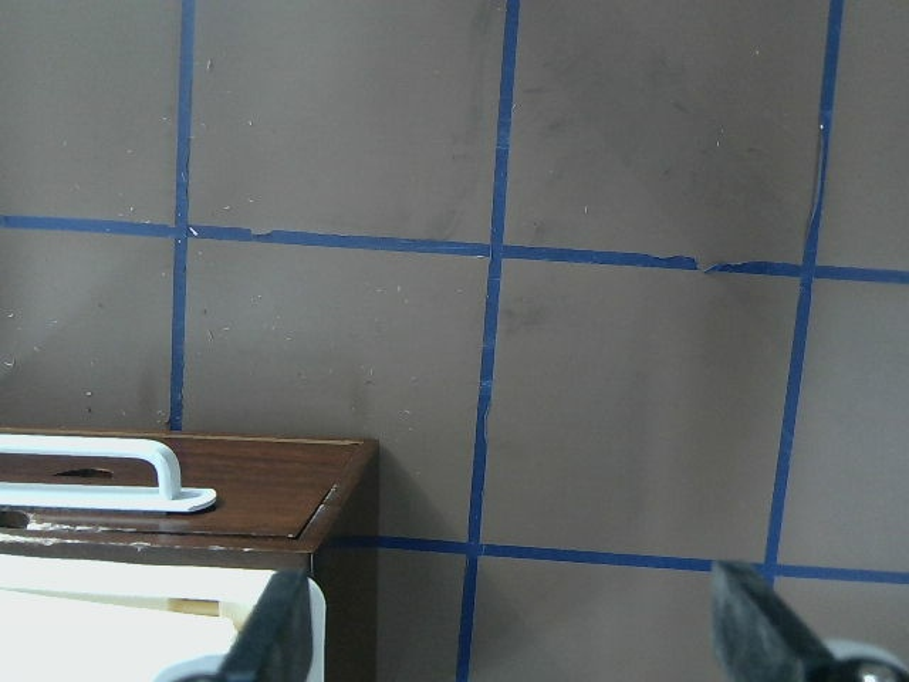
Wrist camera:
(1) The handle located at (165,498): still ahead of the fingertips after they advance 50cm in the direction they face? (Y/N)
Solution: N
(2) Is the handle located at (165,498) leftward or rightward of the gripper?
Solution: Left
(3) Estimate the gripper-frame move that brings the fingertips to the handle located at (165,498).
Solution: 18.2cm left, 5.4cm down, 21.2cm forward
